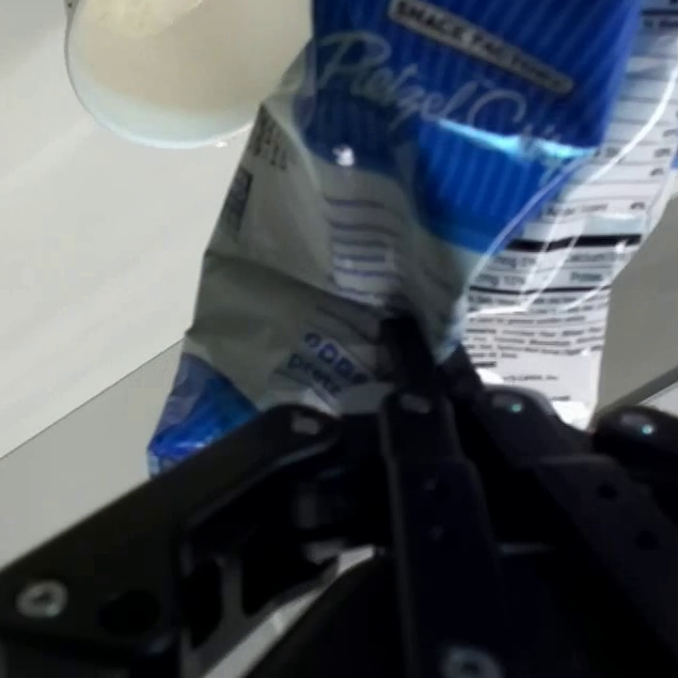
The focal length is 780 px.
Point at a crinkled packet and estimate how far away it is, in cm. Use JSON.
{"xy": [447, 195], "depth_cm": 12.5}
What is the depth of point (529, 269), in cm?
13.9
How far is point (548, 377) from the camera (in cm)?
15.8
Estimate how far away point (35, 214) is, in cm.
44.7
